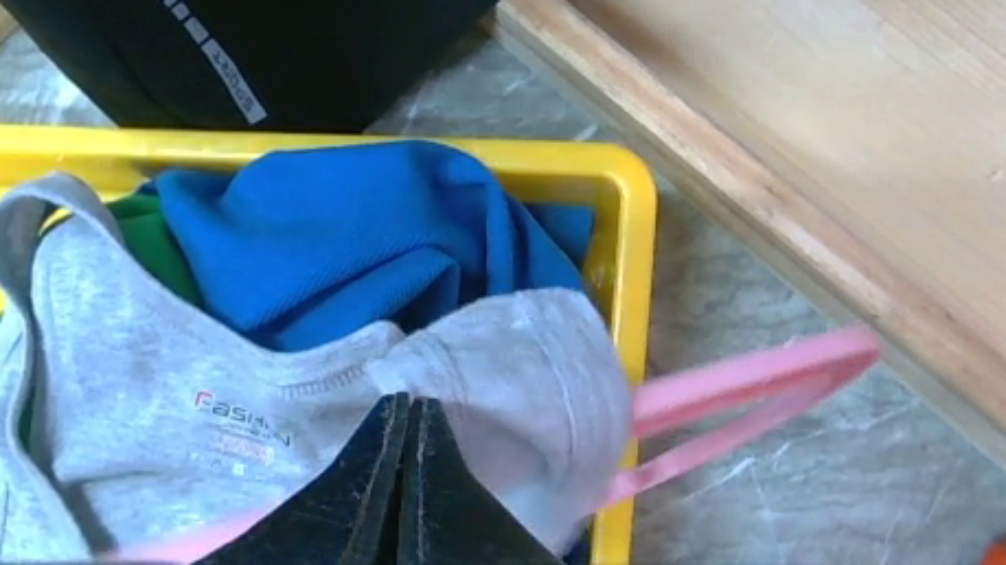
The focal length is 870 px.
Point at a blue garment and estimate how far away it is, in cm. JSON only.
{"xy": [314, 244], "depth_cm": 26.6}
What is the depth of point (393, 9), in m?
0.33
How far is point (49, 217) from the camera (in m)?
0.32
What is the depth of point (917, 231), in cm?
32.1
